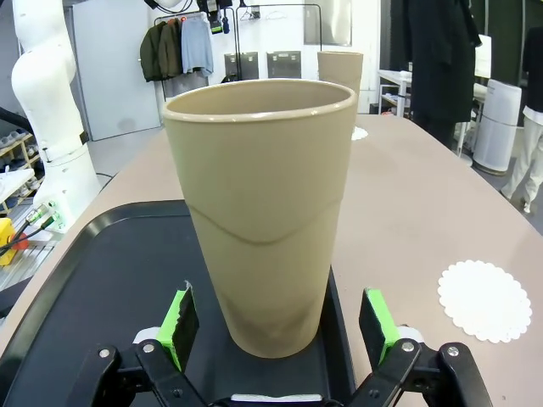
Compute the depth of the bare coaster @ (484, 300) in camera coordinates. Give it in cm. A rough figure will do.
around 21cm
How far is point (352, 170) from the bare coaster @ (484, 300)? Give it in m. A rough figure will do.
around 0.26m
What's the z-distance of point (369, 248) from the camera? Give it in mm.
around 282mm
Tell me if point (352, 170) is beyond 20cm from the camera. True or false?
true
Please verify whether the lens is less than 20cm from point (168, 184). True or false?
false
